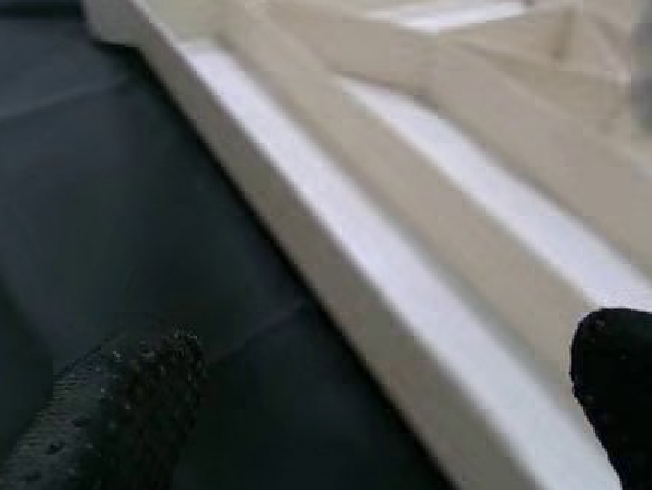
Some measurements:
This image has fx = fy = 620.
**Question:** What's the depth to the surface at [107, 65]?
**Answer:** Approximately 328 mm.

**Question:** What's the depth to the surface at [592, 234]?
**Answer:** Approximately 227 mm.

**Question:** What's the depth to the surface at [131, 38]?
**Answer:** Approximately 342 mm.

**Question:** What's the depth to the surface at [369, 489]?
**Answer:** Approximately 156 mm.

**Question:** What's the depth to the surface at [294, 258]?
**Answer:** Approximately 217 mm.

